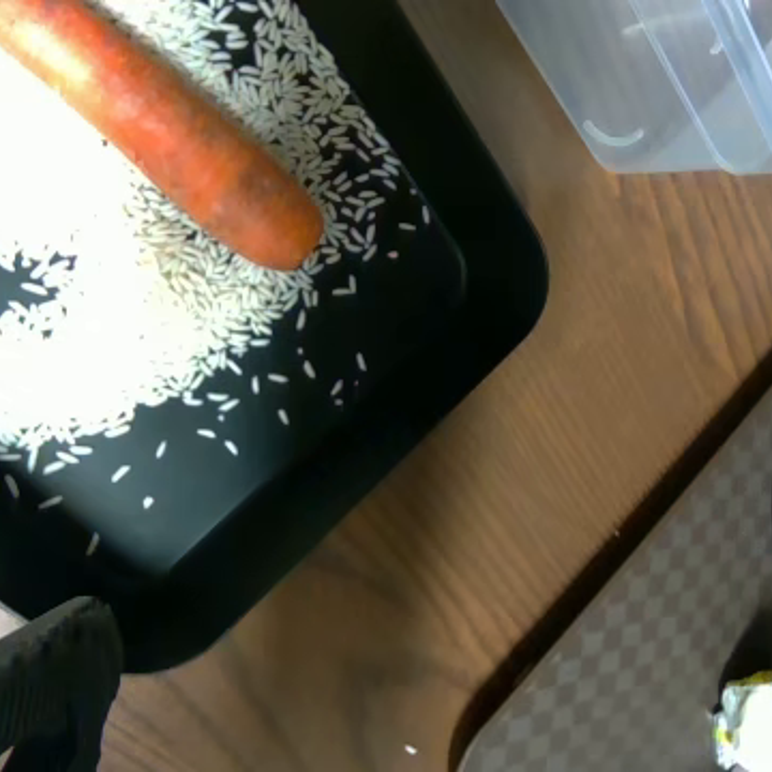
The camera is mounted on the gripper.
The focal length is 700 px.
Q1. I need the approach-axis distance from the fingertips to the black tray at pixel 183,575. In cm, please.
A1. Approximately 10.9 centimetres

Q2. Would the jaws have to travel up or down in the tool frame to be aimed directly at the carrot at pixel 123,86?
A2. Up

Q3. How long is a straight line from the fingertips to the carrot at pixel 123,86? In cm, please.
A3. Approximately 16.3 centimetres

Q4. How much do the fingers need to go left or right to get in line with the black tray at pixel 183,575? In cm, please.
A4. 8.8 centimetres to the left

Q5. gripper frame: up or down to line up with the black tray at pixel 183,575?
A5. Down

